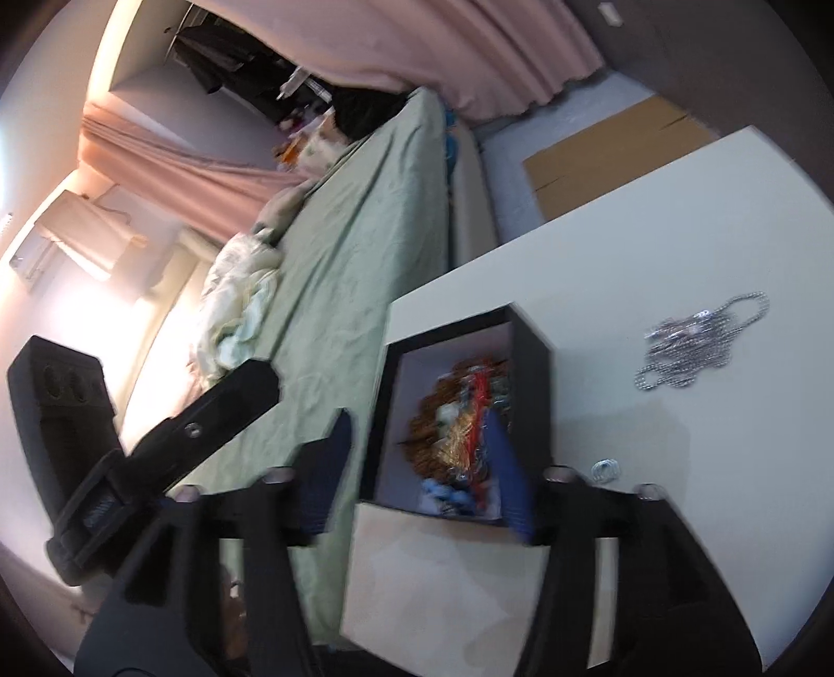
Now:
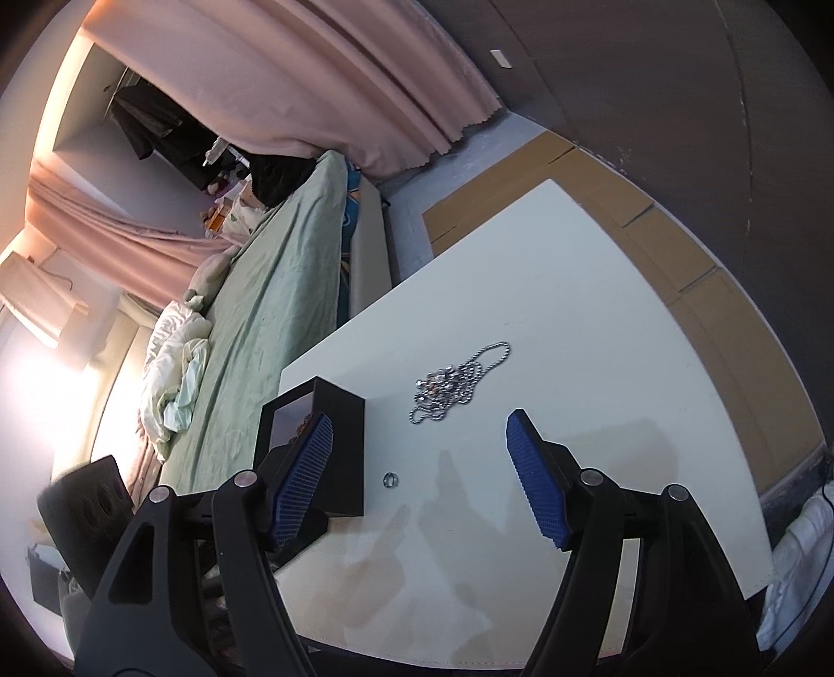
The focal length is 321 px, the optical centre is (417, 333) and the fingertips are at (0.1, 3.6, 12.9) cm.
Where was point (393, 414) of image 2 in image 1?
[608, 373]
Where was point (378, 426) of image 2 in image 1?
[581, 389]
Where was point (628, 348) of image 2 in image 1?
out of view
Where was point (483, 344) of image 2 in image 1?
[732, 294]
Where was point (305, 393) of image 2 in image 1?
[471, 331]
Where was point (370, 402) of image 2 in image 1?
[562, 353]
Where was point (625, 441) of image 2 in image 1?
out of view
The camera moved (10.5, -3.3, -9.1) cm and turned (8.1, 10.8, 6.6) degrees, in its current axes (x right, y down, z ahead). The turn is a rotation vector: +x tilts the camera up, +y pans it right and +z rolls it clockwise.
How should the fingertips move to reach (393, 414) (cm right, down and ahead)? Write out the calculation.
Match in image 1: (608, 373)
Lens distortion: too large to triangulate
Estimated depth ≈ 27.2 cm
Right of the camera ≈ -2.1 cm
Down from the camera ≈ 7.0 cm
From the fingertips = (right, down, depth) − fingertips = (-2.1, 7.0, 27.2) − (0.1, 3.6, 12.9) = (-2.2, 3.4, 14.3) cm
Between the fingers? no
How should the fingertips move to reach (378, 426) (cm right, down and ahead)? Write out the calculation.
Match in image 1: (581, 389)
Lens distortion: too large to triangulate
Estimated depth ≈ 27.6 cm
Right of the camera ≈ -3.4 cm
Down from the camera ≈ 8.2 cm
From the fingertips = (right, down, depth) − fingertips = (-3.4, 8.2, 27.6) − (0.1, 3.6, 12.9) = (-3.5, 4.6, 14.7) cm
Between the fingers? no
